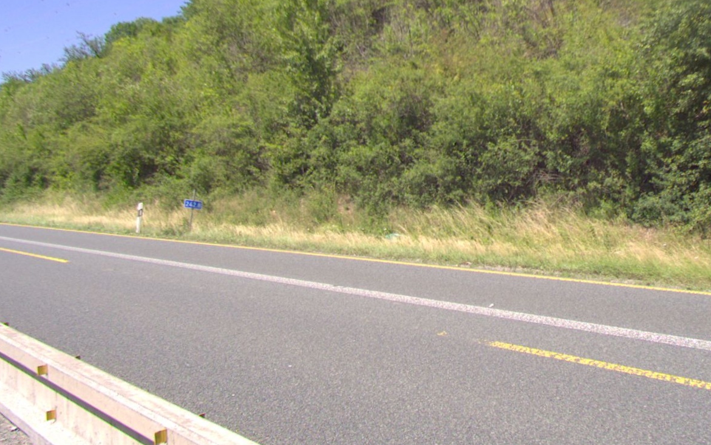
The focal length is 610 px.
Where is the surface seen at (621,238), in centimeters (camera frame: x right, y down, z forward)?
(504, 31, 1102)

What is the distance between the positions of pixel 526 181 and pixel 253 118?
1366 centimetres

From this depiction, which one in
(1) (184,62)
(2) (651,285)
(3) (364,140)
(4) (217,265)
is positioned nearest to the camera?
(2) (651,285)

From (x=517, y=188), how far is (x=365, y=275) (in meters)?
5.79

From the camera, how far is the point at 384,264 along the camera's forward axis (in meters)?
11.2

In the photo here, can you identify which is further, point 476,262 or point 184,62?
point 184,62

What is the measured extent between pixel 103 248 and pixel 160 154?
11.1m

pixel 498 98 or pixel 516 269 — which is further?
pixel 498 98

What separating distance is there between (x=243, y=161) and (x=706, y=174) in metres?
16.3

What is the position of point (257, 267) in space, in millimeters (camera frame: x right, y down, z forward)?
(-1791, 799, 11708)

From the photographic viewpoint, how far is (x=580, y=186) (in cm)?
1334

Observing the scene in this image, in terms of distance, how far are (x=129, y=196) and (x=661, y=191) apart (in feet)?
79.7

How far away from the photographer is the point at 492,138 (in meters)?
14.5

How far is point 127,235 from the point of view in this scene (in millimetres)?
21986

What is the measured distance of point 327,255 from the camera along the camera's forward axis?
45.3 ft

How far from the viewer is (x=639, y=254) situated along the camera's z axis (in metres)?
10.6

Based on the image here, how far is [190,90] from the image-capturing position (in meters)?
31.4

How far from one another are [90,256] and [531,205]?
10275 mm

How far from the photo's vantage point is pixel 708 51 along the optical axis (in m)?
10.00

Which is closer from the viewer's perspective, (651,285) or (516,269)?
(651,285)

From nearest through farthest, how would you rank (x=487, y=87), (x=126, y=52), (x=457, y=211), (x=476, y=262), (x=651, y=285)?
(x=651, y=285) → (x=476, y=262) → (x=487, y=87) → (x=457, y=211) → (x=126, y=52)

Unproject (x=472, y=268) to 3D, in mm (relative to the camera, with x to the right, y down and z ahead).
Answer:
(2054, 781, 10483)

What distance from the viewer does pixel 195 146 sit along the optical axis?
89.9ft
